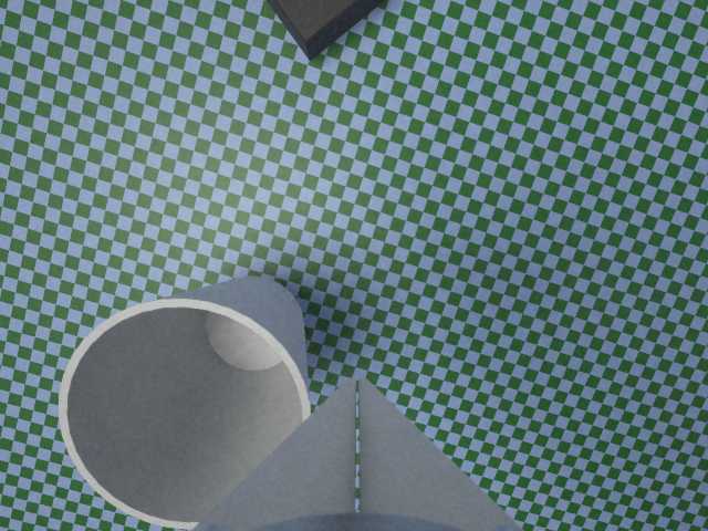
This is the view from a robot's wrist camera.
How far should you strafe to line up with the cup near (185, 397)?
8.9 cm left to line up with the cup near (185, 397).
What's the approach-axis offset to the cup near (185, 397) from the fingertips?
Approx. 7.0 cm.
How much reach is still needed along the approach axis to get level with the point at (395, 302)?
Close to 12.2 cm.
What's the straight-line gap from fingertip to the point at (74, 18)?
Estimated at 25.3 cm.
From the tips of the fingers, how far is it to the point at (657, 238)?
Close to 22.9 cm.
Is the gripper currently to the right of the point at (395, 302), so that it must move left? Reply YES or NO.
NO
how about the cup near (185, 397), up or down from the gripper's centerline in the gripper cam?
Direction: down.
